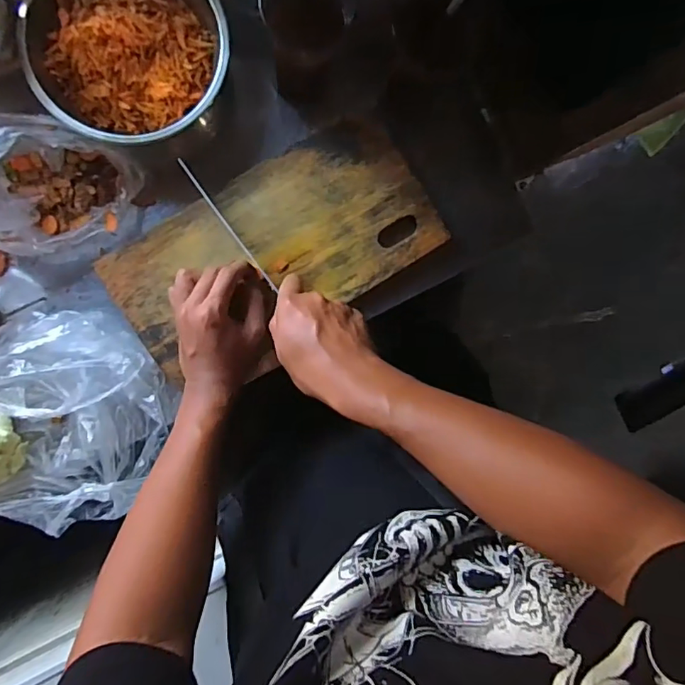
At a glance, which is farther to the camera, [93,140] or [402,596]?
[93,140]

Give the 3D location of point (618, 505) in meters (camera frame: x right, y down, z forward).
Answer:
(0.160, 0.095, 0.316)

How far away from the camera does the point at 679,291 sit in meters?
1.500

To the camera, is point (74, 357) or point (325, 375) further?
point (74, 357)

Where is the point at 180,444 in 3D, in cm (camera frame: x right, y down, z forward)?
(-14.8, 9.2, 46.4)

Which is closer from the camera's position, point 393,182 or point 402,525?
point 402,525

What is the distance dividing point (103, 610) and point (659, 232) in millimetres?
1584

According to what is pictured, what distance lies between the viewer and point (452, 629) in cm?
31.7

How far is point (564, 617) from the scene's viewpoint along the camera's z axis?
0.276 metres

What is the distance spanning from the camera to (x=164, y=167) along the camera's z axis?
1.974 ft

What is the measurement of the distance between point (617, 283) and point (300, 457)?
126.9 centimetres

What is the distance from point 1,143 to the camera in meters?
0.440

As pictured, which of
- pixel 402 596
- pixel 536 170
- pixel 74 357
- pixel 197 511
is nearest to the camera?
pixel 402 596

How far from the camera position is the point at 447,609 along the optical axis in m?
0.340

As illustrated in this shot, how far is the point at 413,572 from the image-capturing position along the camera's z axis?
36.7cm

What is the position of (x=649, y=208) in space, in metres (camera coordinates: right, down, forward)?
(0.821, -0.363, 1.432)

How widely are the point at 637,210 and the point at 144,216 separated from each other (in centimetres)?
135.7

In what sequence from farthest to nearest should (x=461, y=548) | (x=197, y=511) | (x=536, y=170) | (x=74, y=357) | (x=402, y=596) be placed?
(x=536, y=170)
(x=74, y=357)
(x=197, y=511)
(x=461, y=548)
(x=402, y=596)

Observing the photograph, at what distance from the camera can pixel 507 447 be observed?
0.367 m

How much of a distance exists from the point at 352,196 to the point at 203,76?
0.650ft

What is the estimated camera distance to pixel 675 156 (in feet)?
4.496

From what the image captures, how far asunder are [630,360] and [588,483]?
1375 millimetres

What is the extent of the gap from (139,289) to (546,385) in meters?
1.111
